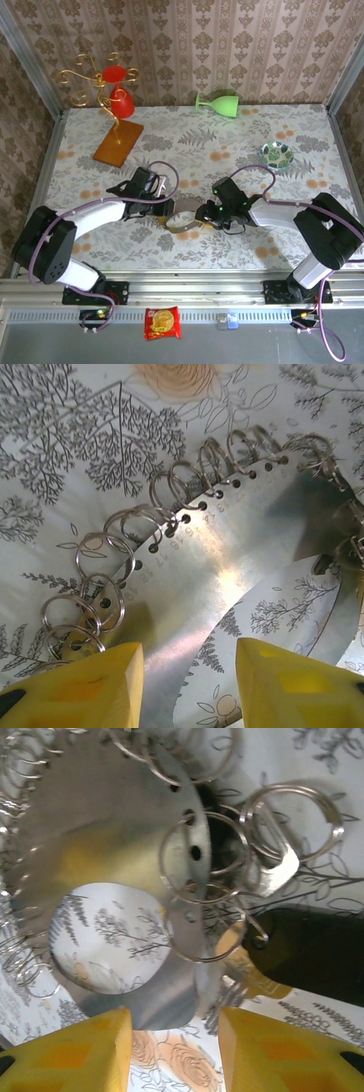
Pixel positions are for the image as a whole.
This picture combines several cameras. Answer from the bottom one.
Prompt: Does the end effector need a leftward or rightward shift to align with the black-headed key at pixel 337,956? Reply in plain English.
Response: Compared with the jaws, the black-headed key at pixel 337,956 is off to the right.

